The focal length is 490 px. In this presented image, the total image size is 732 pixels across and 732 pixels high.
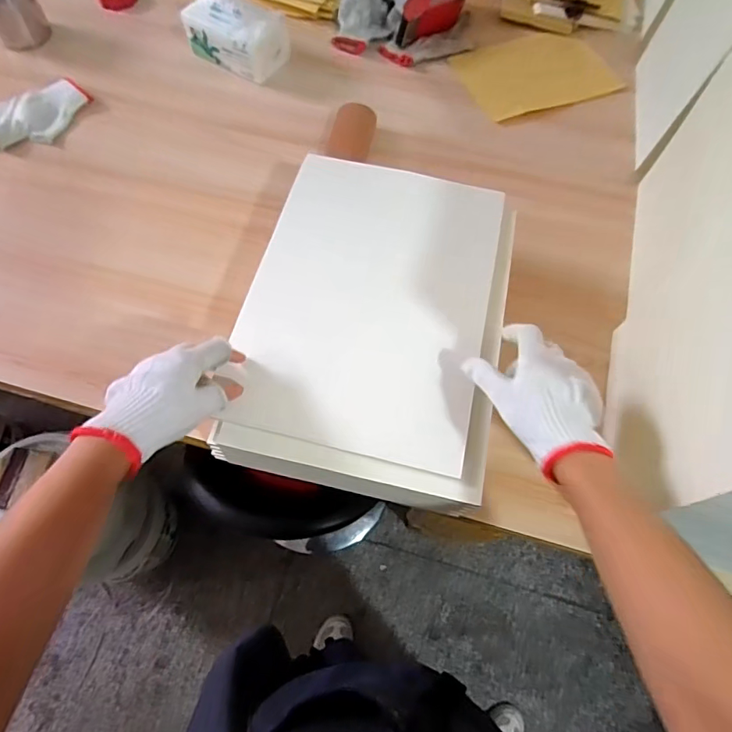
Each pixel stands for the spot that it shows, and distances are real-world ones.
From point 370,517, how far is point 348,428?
0.890 m

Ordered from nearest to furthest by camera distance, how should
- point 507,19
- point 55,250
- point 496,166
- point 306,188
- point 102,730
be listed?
point 306,188 → point 55,250 → point 496,166 → point 507,19 → point 102,730

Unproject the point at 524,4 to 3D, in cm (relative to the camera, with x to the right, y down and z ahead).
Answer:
(29.4, -67.3, 90.7)

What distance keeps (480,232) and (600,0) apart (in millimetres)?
672

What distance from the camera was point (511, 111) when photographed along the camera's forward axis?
818 mm

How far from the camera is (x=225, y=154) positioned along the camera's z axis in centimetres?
75.8

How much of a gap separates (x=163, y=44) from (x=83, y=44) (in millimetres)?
140

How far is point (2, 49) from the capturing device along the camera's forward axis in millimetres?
839

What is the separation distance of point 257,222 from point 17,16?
56.0 centimetres

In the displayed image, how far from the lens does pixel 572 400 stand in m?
0.405

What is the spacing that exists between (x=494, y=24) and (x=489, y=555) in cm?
119.7

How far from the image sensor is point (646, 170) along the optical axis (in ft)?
2.440

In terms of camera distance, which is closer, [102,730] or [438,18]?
[438,18]

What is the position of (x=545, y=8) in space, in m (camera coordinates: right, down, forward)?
(0.329, -0.655, 0.894)

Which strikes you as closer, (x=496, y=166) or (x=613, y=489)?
(x=613, y=489)

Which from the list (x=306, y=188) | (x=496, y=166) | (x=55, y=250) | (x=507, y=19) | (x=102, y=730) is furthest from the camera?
(x=102, y=730)

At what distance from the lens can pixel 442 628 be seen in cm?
121.8

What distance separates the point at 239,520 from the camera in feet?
2.476

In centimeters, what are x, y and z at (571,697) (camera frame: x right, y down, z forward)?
(49.7, 80.1, 117.9)

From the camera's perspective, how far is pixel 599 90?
838 mm

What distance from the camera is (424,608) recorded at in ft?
4.059

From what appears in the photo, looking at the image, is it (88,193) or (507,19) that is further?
(507,19)

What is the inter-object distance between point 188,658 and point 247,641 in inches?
26.97
